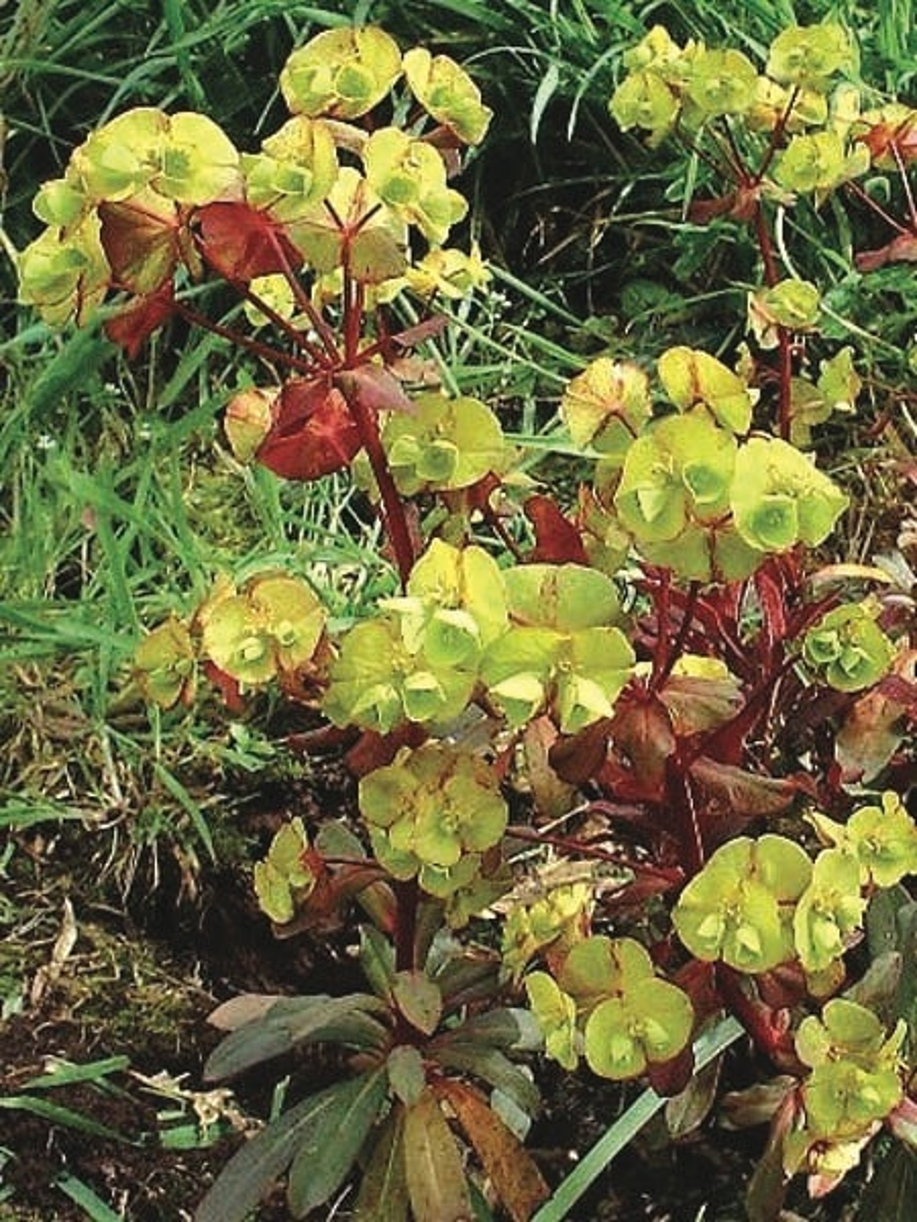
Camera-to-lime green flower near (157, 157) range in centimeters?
63.1
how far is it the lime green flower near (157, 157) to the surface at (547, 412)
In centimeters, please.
43.3
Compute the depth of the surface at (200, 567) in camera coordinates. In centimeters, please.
96.6
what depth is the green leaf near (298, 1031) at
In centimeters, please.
72.2
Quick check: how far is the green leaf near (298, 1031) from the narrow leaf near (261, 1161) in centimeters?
3.2
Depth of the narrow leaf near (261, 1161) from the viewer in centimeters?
72.7
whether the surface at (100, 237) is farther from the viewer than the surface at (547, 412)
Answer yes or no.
no
